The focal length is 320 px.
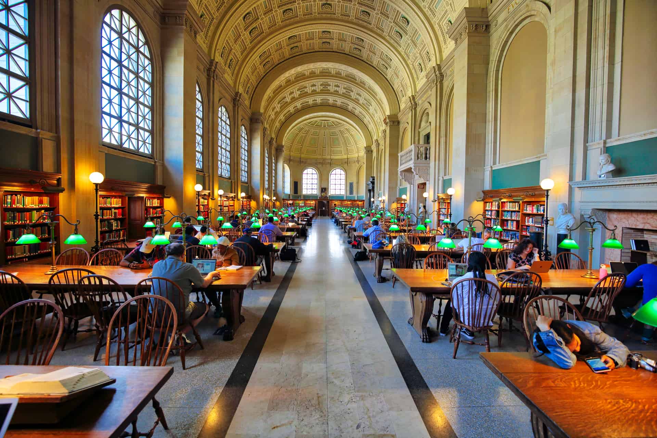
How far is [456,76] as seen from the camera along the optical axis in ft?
41.6

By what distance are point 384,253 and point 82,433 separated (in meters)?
6.62

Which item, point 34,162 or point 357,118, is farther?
point 357,118

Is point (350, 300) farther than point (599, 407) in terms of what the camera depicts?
Yes

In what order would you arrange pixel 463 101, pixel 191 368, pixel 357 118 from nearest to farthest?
pixel 191 368, pixel 463 101, pixel 357 118

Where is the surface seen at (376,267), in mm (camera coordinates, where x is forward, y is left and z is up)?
(7531, -1146, -1146)

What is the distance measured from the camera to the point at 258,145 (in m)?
25.2

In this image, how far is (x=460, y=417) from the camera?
2586 mm

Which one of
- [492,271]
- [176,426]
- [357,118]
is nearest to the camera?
[176,426]

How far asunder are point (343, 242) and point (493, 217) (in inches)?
251

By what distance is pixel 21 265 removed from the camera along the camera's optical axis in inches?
218

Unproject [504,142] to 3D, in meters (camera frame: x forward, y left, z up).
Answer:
(10.84, -6.04, 2.61)

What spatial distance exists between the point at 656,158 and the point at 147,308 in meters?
8.23

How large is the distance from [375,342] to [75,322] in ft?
12.4

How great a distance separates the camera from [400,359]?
11.8ft

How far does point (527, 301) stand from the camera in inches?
152

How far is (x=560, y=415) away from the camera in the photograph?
154 cm

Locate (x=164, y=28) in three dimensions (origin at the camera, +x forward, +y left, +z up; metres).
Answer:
(11.27, 5.86, 6.78)

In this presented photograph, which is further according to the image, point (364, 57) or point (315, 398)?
point (364, 57)

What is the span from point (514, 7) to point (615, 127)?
590 centimetres

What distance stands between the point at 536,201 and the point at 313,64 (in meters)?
20.4

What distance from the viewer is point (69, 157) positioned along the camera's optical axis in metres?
7.02

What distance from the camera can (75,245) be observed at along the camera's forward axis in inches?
289
